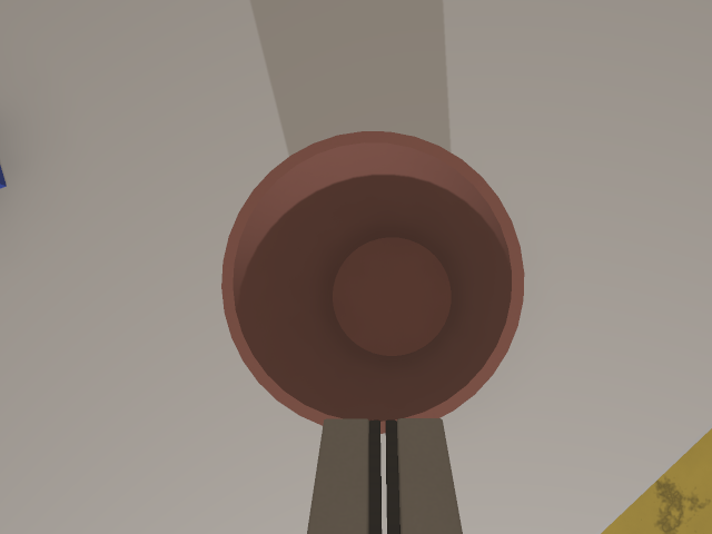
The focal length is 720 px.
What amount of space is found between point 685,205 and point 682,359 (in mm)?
60

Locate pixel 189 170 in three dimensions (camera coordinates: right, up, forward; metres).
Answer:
(-0.070, 0.041, 0.307)

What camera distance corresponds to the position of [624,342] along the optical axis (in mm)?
284

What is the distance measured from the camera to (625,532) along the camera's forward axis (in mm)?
1002

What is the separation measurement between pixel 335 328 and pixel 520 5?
0.153 metres

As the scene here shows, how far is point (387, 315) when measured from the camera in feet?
0.950

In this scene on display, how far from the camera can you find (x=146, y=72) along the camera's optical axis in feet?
1.023

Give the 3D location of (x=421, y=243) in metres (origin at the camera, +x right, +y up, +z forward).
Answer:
(0.026, 0.009, 0.287)

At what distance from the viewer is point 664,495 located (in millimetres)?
1001

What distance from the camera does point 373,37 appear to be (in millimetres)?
303

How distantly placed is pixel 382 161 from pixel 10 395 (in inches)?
8.08

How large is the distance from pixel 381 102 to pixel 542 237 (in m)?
0.086

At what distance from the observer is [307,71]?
1.000ft

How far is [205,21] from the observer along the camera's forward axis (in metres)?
0.311

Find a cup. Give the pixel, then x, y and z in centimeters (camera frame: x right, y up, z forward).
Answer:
(373, 279), at (0.7, -0.5, 29.1)
